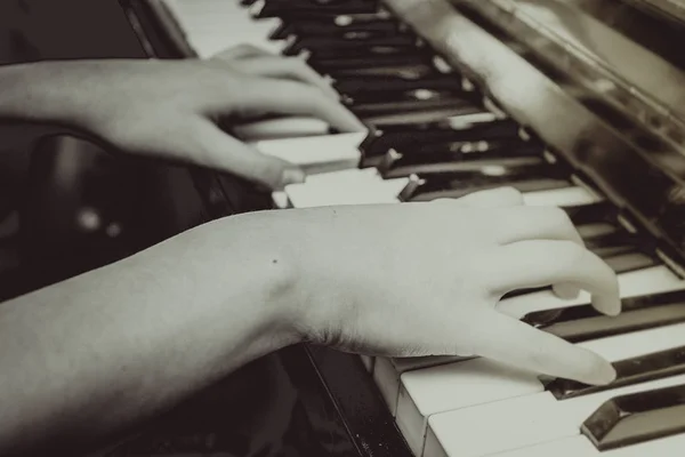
the black piano key seen at (484, 181) measured width: 9 millimetres
est. length of the black piano key seen at (484, 181): 84 millimetres
camera range to the black piano key seen at (484, 181): 577 millimetres
range to the white piano key seen at (345, 190): 567 millimetres
